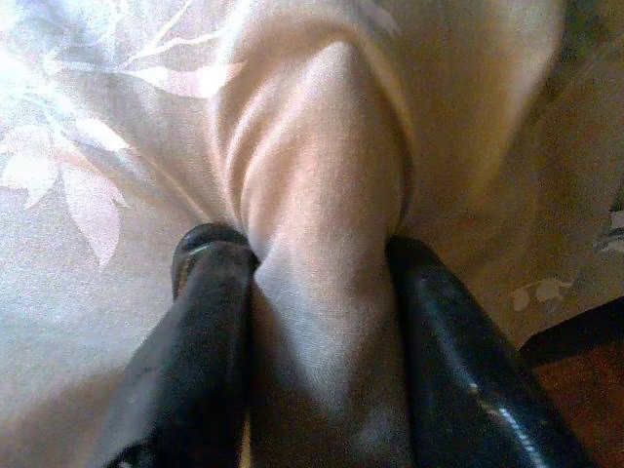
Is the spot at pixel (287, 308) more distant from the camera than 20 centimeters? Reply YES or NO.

NO

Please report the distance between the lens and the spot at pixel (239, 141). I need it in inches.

approx. 3.1 inches

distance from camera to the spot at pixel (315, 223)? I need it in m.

approx. 0.068 meters

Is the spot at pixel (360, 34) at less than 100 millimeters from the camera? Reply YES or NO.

YES

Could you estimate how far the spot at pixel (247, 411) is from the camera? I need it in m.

approx. 0.068 meters

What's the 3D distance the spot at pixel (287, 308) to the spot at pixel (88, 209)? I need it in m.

approx. 0.063 meters

